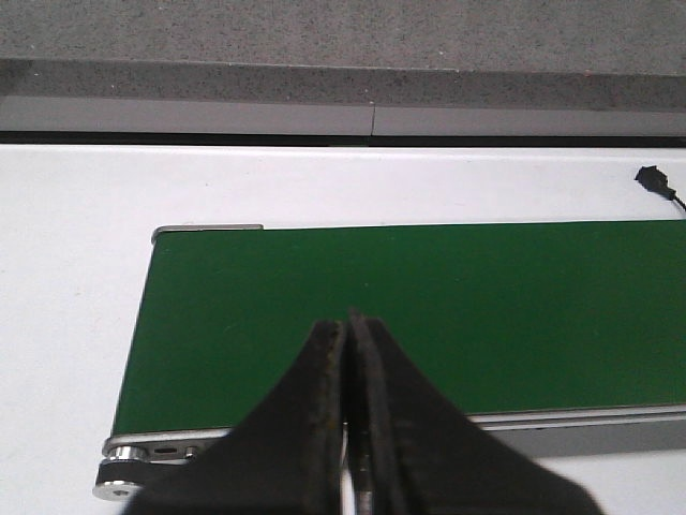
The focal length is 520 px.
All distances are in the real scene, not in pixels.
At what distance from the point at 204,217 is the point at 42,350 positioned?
0.171 metres

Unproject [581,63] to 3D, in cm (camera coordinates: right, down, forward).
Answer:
(23.7, -17.0, 53.0)

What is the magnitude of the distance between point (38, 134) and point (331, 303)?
40.3cm

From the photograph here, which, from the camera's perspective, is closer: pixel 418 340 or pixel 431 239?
pixel 418 340

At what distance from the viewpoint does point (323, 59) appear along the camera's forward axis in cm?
51.2

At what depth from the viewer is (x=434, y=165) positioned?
0.564 metres

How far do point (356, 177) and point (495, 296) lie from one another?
0.755 feet

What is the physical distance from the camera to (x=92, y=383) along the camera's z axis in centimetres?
37.5

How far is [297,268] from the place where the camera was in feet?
1.212

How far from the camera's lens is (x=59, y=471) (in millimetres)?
335

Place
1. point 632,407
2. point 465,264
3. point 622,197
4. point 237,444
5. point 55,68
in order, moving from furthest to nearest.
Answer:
point 622,197 → point 55,68 → point 465,264 → point 632,407 → point 237,444

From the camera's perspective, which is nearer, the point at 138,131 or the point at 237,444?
the point at 237,444

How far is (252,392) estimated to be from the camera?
0.305m

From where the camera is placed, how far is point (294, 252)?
0.379m

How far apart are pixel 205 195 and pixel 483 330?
0.302 metres

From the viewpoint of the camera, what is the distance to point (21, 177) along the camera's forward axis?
1.694ft

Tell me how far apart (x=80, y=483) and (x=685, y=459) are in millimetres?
396

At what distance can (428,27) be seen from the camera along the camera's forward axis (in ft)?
1.868

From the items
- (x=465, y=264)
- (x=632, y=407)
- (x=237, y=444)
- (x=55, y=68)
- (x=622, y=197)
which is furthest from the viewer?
(x=622, y=197)

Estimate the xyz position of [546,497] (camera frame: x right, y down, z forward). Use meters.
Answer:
(0.021, 0.027, 0.054)

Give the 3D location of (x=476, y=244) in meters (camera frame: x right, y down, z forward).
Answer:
(0.099, 0.008, 0.392)

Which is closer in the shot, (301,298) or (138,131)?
(301,298)

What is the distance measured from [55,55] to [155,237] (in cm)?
23.8
